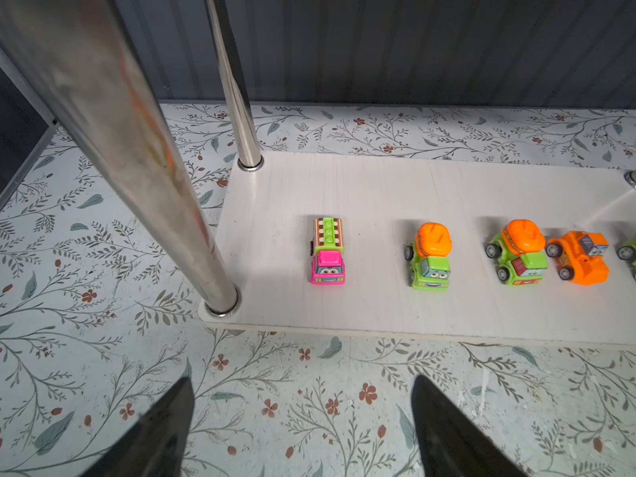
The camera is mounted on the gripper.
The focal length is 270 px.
Input: Can you tell how far the pink-and-green truck @ (328, 251) is from the camera?
Output: 223 millimeters
Input: depth from camera for the spot at pixel (249, 123)
Output: 271 millimeters
Input: Tell me how far it is between the spot at pixel (484, 315) and the pink-and-green truck @ (328, 251).
Output: 144 millimeters
Input: how far away is the spot at pixel (572, 330) from the camera in this shot
Output: 239 millimeters
Input: What's the distance from my viewpoint to the spot at pixel (393, 317)?
Output: 231 millimeters
Input: depth of the spot at pixel (81, 121)
Output: 78 millimeters
Input: Depth of the spot at pixel (170, 97) from the viewer?
Output: 500 millimeters
